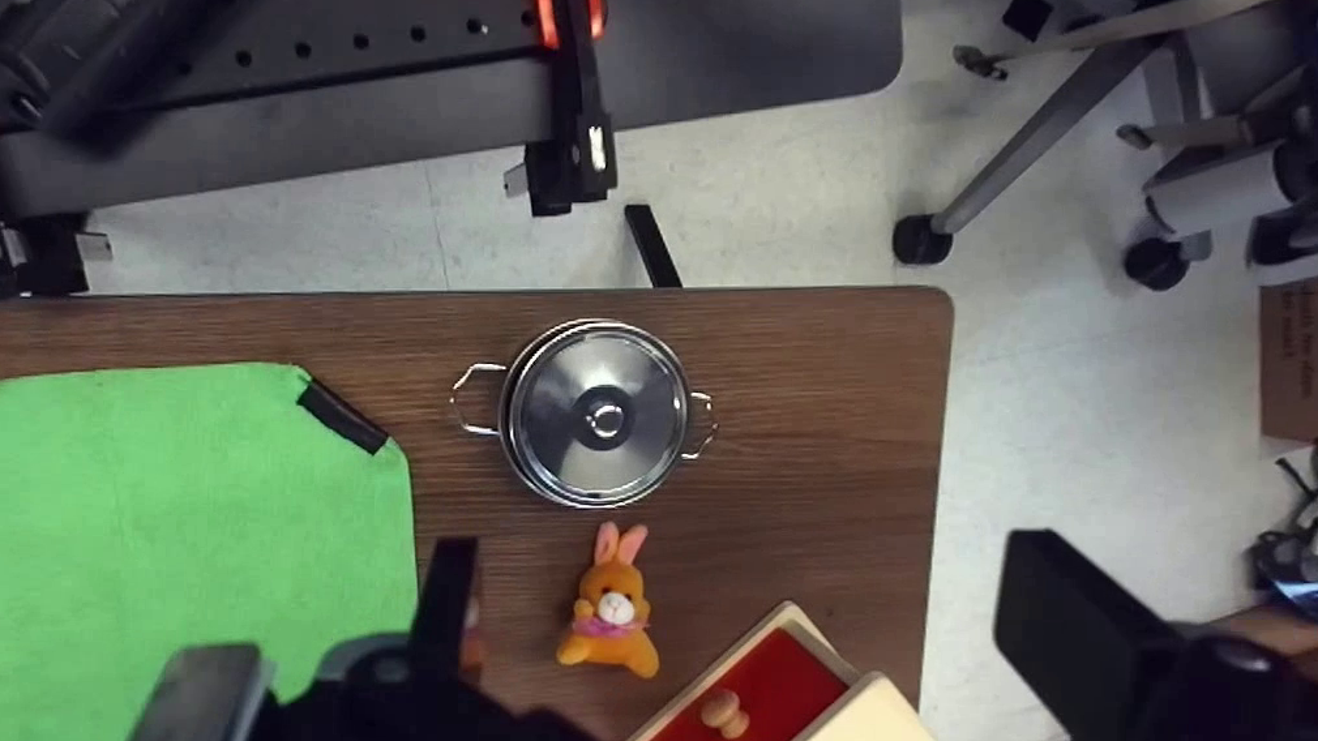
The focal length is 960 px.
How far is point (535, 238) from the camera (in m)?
1.151
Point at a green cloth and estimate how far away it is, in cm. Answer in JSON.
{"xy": [88, 519], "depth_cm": 49.0}
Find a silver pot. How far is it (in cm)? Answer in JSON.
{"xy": [598, 402], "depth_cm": 50.2}
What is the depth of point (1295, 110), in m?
0.766
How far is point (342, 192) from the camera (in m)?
1.092
